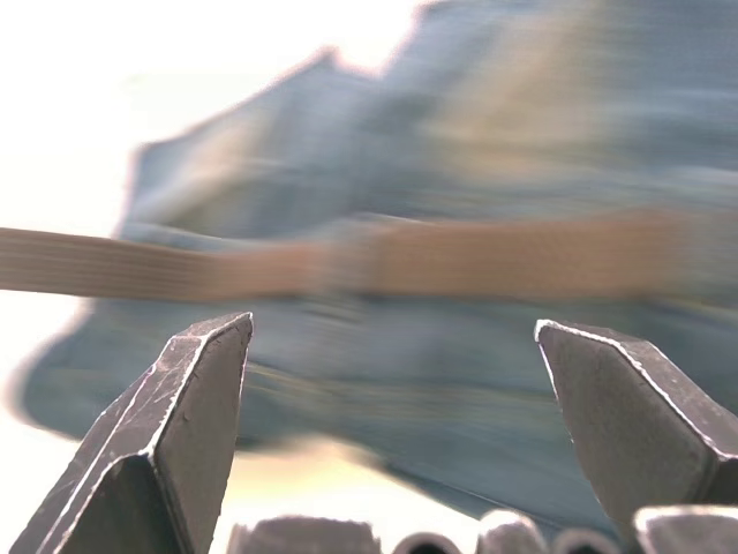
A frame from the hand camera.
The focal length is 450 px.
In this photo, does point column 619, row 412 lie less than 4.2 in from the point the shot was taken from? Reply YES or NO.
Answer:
YES.
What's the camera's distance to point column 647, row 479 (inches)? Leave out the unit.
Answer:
2.8
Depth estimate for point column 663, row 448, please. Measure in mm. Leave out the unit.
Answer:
67
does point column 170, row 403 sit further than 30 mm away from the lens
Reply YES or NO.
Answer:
YES.
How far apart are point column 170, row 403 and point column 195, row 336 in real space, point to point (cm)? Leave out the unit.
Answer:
1.8
